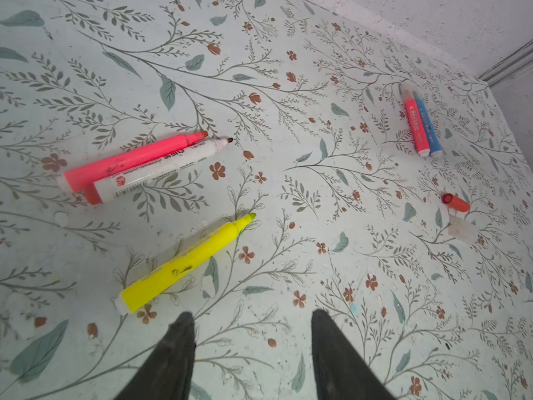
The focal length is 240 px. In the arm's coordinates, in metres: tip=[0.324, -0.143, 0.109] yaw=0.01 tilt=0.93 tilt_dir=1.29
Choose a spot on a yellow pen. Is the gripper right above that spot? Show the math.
Yellow pen: pixel (149, 286)
Spot straight below the gripper: (203, 312)
Error right in the picture ≈ -0.041 m
Error up in the picture ≈ 0.016 m
Picture right, in the arm's axes = (cos(yaw), sin(yaw)) = (cos(0.01), sin(0.01)) = (1.000, 0.010)
Picture up, in the arm's axes = (-sin(yaw), cos(yaw)) = (-0.010, 1.000)
Move = error right · picture right + error up · picture up = -0.041 · (1.000, 0.010) + 0.016 · (-0.010, 1.000) = (-0.041, 0.016) m
Target = tip + move = (0.324, -0.143) + (-0.041, 0.016) = (0.283, -0.127) m
Distance to move = √((-0.041)² + 0.016²) = 0.044 m
Lined up (within 0.02 m)? 0.044 ≥ 0.02, so no
